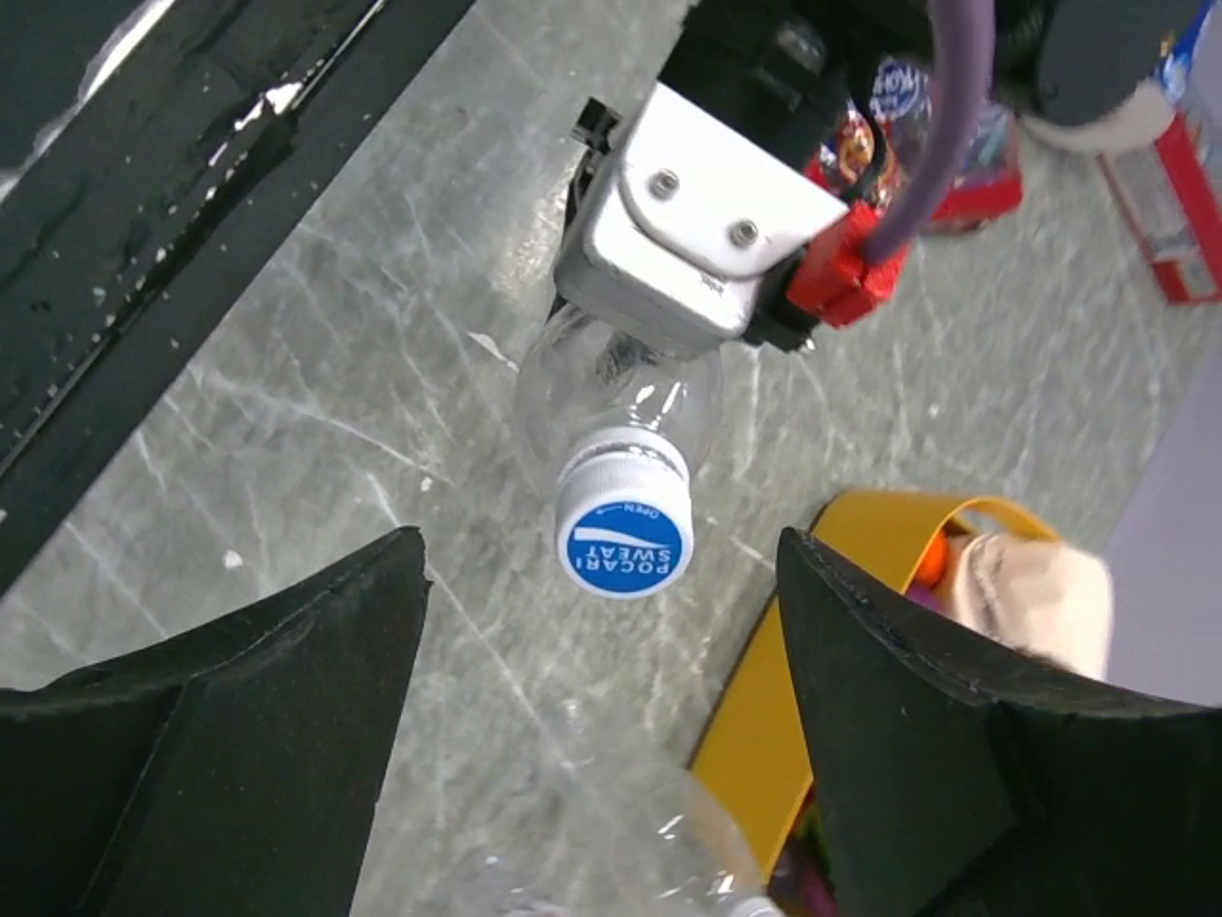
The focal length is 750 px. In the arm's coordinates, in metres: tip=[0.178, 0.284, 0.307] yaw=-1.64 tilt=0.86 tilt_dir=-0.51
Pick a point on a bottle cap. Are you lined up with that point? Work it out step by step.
Bottle cap: pixel (625, 535)
Spot straight below the gripper: (580, 537)
Offset right in the picture ≈ 0.009 m
Offset up in the picture ≈ 0.000 m
Picture right, in the arm's axes = (cos(yaw), sin(yaw)) = (cos(-1.64), sin(-1.64)) = (-0.069, -0.998)
Picture up, in the arm's axes = (-sin(yaw), cos(yaw)) = (0.998, -0.069)
Move = offset right × picture right + offset up × picture up = 0.009 × (-0.069, -0.998) + 0.000 × (0.998, -0.069) = (-0.001, -0.009) m
New position = tip + move = (0.178, 0.284) + (-0.001, -0.009) = (0.177, 0.275) m
Distance to move = √((-0.001)² + (-0.009)²) = 0.009 m
Lined up (within 0.02 m)? 0.009 < 0.02, so yes
